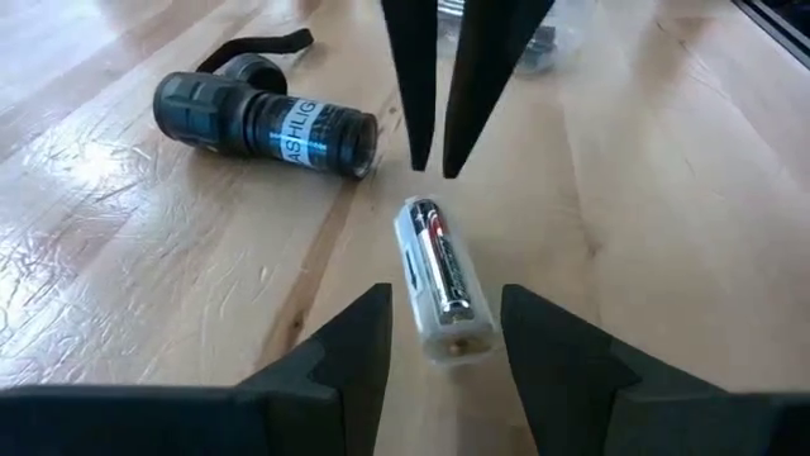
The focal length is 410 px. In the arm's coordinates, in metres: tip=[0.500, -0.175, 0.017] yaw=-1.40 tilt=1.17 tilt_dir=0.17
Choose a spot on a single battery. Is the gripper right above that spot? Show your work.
Single battery: at (443, 259)
Spot straight below the gripper: (446, 302)
Gap right in the image ≈ 0.000 m
Gap up in the image ≈ 0.014 m
Image right, in the arm's axes = (cos(yaw), sin(yaw)) = (cos(-1.40), sin(-1.40)) = (0.170, -0.985)
Image up, in the arm's axes = (-sin(yaw), cos(yaw)) = (0.985, 0.170)
Move = gap right · image right + gap up · image up = 0.000 · (0.170, -0.985) + 0.014 · (0.985, 0.170) = (0.014, 0.002) m
Goal = tip + move = (0.500, -0.175) + (0.014, 0.002) = (0.514, -0.173) m
Distance to move = √(0.014² + 0.002²) = 0.014 m
Lined up (within 0.02 m)? 0.014 < 0.02, so yes
